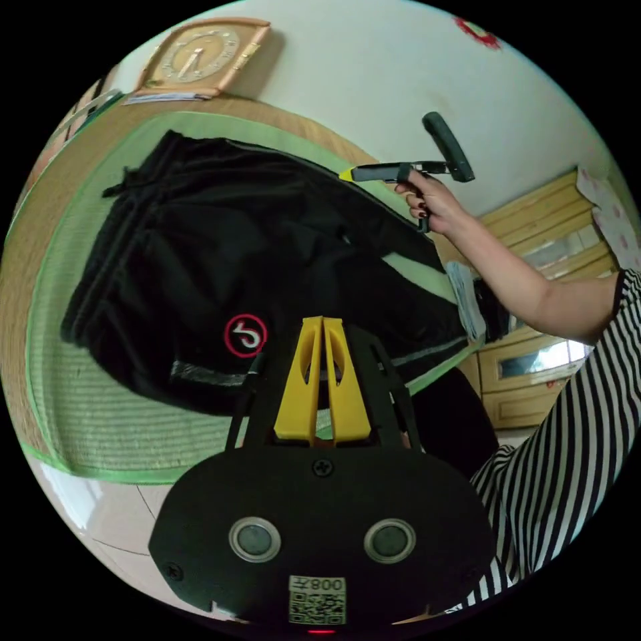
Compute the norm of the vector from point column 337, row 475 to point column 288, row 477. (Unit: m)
0.014
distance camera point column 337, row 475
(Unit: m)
0.044
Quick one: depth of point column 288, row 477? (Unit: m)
0.044
